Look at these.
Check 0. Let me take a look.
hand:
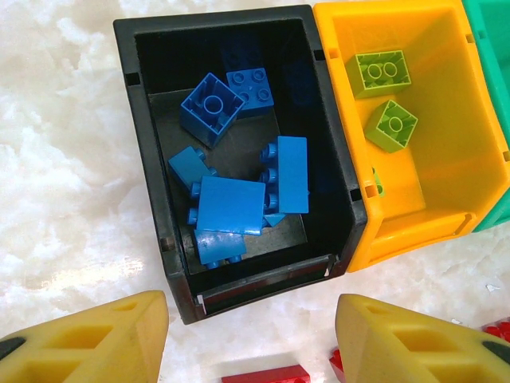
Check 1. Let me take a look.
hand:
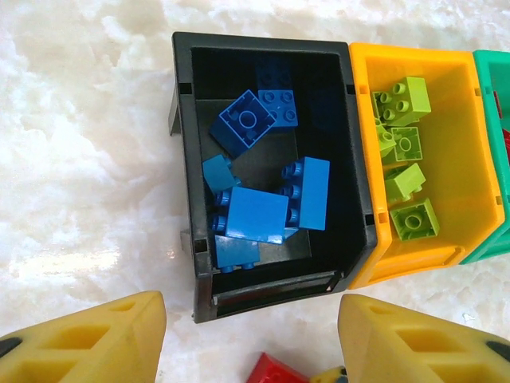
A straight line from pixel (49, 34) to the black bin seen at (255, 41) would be 6.3 inches long.
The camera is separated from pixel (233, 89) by 9.7 inches.
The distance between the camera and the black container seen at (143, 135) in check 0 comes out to 6.5 inches.
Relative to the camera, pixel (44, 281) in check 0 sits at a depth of 8.5 inches.
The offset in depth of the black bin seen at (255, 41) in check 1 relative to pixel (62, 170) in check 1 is -1.2 inches.
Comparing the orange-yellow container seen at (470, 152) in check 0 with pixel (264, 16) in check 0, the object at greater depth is the orange-yellow container seen at (470, 152) in check 0.
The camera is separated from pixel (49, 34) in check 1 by 9.2 inches.
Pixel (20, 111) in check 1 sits 8.8 inches from the camera.
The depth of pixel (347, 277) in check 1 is 9.0 inches.
